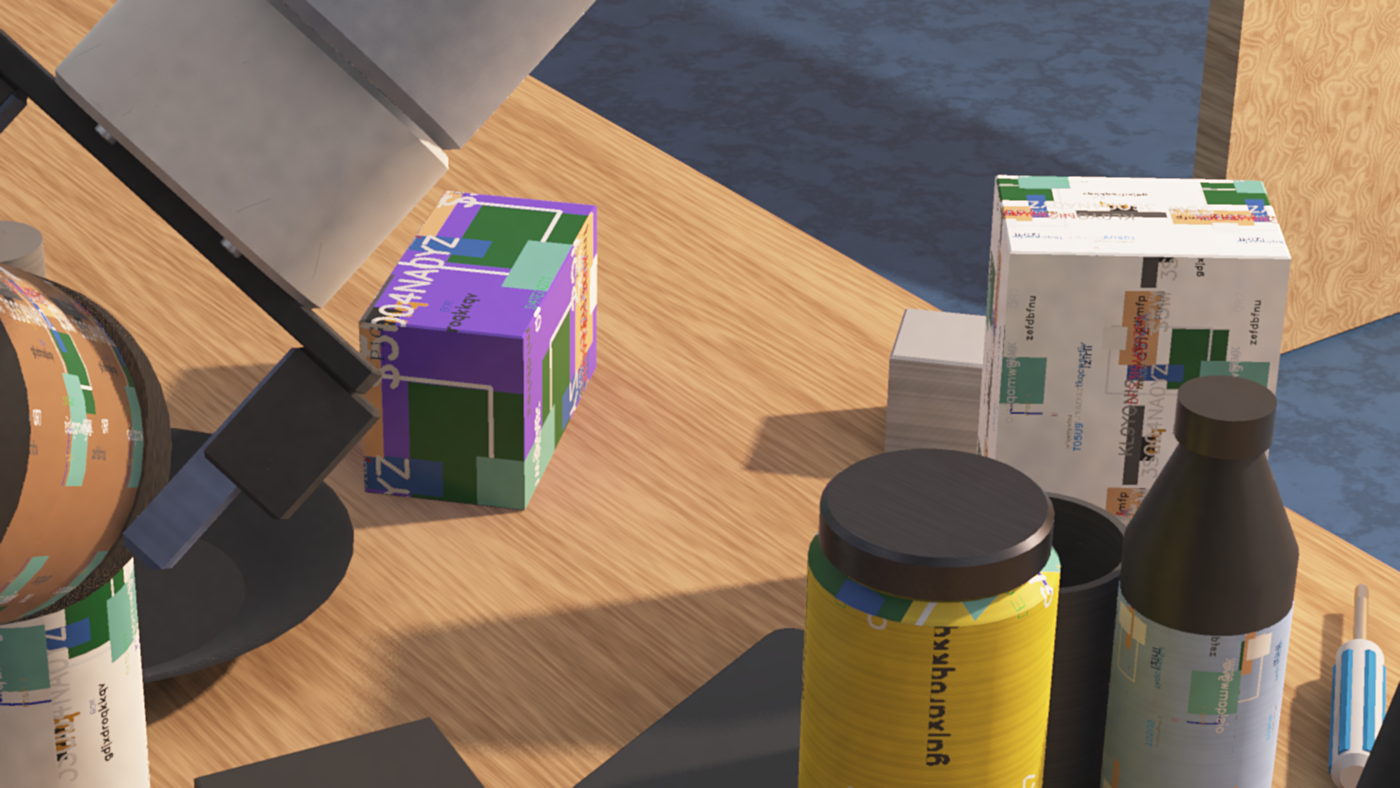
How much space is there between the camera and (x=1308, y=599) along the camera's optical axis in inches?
46.23

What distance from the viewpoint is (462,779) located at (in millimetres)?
1025

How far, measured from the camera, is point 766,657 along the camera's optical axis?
43.95 inches

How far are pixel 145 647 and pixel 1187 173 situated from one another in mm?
2219

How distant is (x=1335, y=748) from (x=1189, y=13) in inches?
103.68

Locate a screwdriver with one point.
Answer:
(1356,698)

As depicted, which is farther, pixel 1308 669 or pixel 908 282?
pixel 908 282

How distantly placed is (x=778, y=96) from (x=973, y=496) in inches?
97.08

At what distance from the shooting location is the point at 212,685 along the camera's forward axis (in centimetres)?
110.9

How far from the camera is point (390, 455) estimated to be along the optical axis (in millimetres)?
1222

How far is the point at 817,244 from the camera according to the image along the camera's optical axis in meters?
1.445

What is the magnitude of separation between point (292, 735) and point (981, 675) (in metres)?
0.282

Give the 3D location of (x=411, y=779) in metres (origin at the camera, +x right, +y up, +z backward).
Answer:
(-0.094, -0.125, -1.024)

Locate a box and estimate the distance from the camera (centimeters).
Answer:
(481,349), 119.2 centimeters

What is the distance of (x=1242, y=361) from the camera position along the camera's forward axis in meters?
1.088

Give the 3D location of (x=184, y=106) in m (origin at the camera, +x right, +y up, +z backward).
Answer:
(-0.102, 0.057, -0.625)

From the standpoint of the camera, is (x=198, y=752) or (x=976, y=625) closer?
(x=976, y=625)

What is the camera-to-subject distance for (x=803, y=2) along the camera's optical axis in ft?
11.887

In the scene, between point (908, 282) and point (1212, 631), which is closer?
point (1212, 631)
